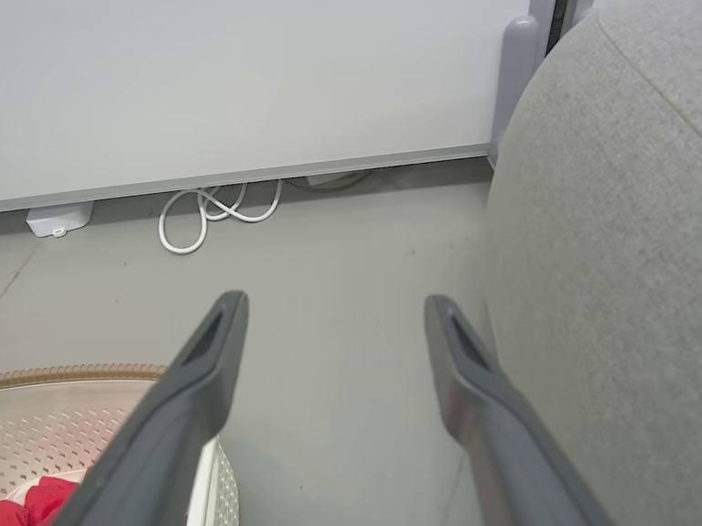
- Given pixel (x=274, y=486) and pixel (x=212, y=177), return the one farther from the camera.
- Pixel (x=212, y=177).
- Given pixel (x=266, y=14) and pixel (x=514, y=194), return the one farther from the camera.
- Pixel (x=266, y=14).
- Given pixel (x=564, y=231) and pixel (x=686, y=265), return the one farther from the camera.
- Pixel (x=564, y=231).
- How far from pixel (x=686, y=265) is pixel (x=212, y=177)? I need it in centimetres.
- 61 cm.
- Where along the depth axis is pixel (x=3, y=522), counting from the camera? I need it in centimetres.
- 31 cm.
